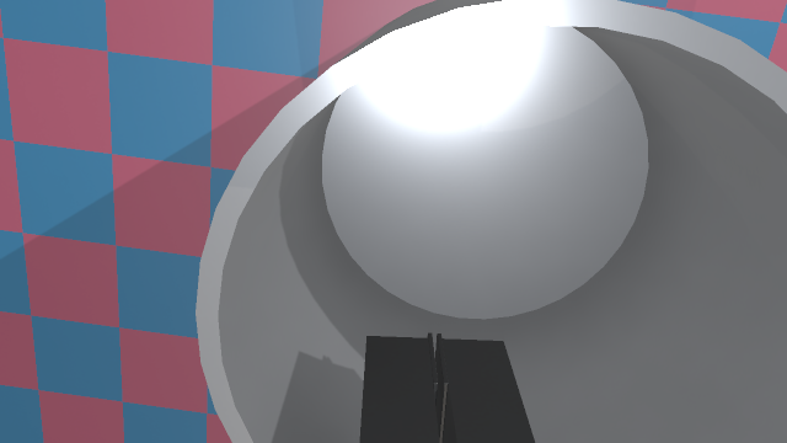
Aligning the fingers with the mug at <515, 227>, as seen in the wrist camera, takes a vertical move of 0.007 m up.
To grasp the mug at <515, 227>, the jaws have to slide right.
Along the tool axis, the mug at <515, 227> sits beyond the tool tip by 0.060 m.
To line the gripper up with point <578, 134>, it should move 0.039 m right and 0.031 m up.
To point right at point <697, 181>, the image-frame shift for the gripper is up.
